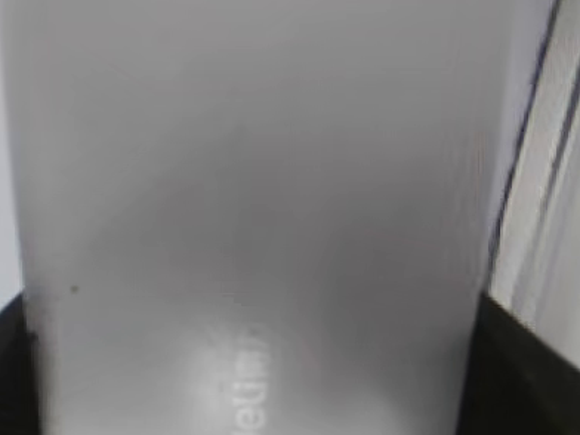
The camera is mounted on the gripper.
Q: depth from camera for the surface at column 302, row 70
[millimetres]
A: 91 millimetres.
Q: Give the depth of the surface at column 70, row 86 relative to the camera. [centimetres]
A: 8.9 centimetres.
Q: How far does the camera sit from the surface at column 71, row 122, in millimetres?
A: 90 millimetres.
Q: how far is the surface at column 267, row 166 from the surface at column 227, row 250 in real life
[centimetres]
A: 1.3 centimetres.
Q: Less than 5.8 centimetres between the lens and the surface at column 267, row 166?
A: No.
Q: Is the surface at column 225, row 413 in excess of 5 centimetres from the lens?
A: Yes.
